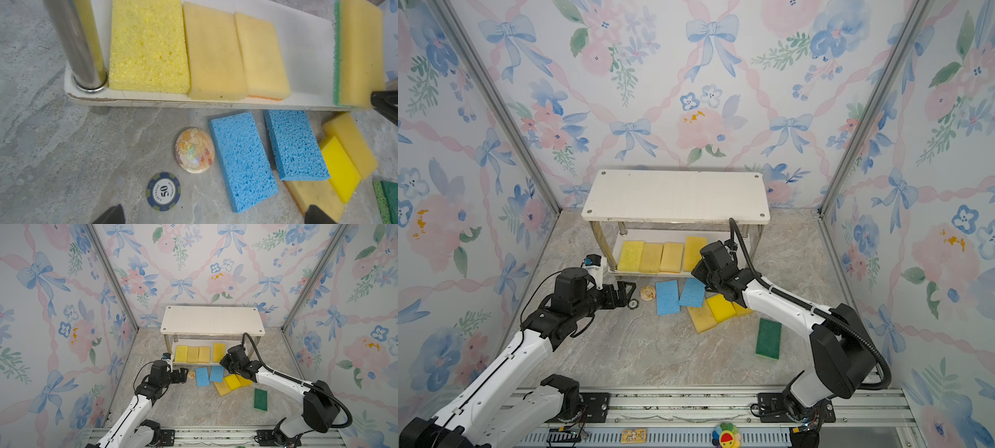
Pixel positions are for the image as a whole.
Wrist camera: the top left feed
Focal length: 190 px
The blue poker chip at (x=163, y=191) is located 149 millimeters from the end effector's fingertips.
